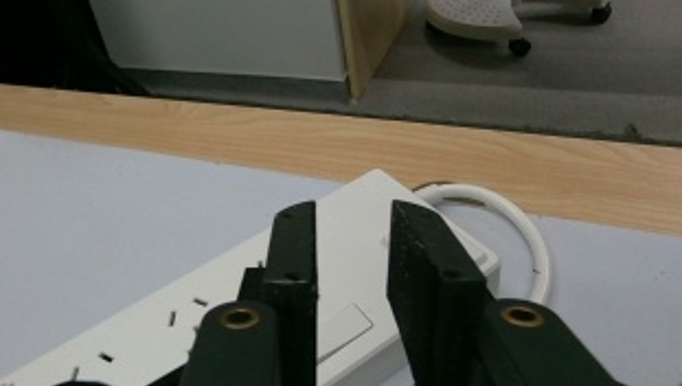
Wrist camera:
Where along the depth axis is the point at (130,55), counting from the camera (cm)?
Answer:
About 167.8 cm
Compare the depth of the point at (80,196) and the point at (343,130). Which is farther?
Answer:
The point at (343,130)
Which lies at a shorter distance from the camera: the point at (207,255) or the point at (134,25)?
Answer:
The point at (207,255)
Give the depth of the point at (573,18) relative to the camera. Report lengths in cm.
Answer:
About 176.1 cm
